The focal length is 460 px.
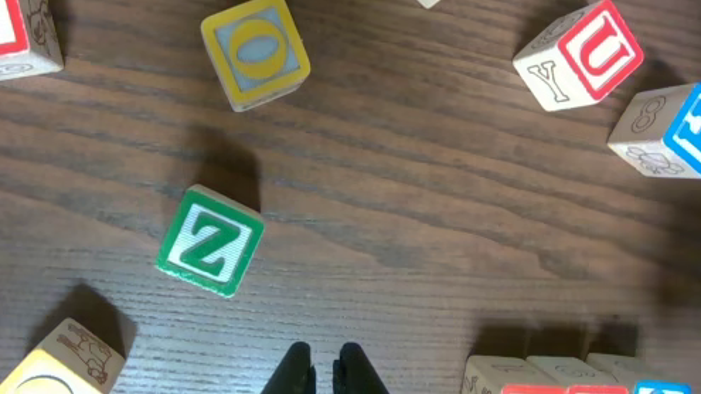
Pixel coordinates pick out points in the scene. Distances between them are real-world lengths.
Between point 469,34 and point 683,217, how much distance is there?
14.6cm

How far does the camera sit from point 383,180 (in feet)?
0.658

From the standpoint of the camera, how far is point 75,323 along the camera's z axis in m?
0.172

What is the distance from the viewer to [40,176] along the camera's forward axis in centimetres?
16.7

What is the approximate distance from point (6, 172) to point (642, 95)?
0.898 feet

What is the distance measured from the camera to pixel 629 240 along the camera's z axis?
234 mm

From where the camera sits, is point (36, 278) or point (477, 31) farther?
point (477, 31)

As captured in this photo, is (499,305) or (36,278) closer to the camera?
(36,278)

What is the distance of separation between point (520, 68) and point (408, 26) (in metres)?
0.053

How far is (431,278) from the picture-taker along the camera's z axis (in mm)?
210

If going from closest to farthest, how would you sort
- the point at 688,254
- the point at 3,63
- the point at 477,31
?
the point at 3,63 → the point at 477,31 → the point at 688,254

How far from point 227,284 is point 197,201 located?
30 mm

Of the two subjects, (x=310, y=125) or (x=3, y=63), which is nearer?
(x=3, y=63)

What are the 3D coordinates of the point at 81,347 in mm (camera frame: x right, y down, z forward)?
(-99, 56, 161)

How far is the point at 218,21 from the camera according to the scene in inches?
5.93

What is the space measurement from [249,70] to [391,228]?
3.58 inches

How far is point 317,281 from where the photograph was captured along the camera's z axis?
19.7 cm

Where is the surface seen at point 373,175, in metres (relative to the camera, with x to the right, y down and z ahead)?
(0.009, -0.009, 0.199)

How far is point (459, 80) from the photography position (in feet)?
0.674

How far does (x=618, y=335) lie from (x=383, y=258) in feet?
0.433

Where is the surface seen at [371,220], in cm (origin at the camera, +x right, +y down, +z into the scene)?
(0.9, 1.0, 20.1)

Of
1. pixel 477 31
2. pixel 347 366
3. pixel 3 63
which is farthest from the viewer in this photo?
pixel 477 31

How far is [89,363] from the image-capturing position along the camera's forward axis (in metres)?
0.158
